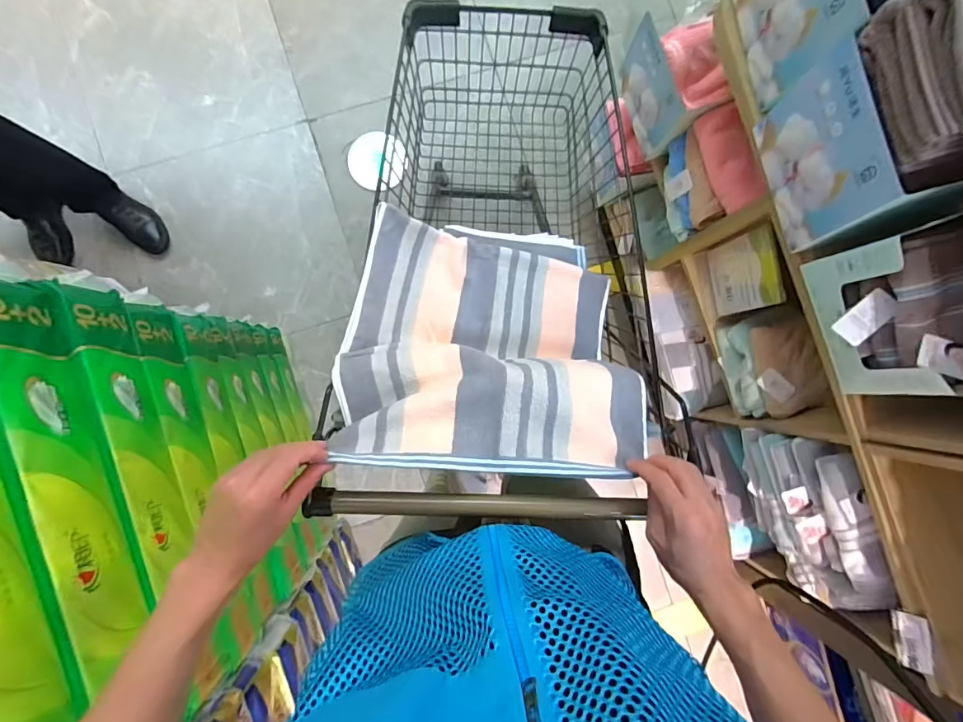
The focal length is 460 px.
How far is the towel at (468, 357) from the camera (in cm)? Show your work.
Opposite edges: (332, 383), (645, 383)
Actual span ≈ 41.5 cm
Apparent span = 645 - 332 = 313 px
Depth = focal length · actual span / apparent span = 460 · 41.5 / 313 = 61.0 cm
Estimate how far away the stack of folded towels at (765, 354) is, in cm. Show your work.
Opposite edges: (757, 311), (786, 417)
Actual span ≈ 22.8 cm
Apparent span = √((786 - 757)² + (417 - 311)²) = 110 px
Depth = focal length · actual span / apparent span = 460 · 22.8 / 110 = 95.3 cm
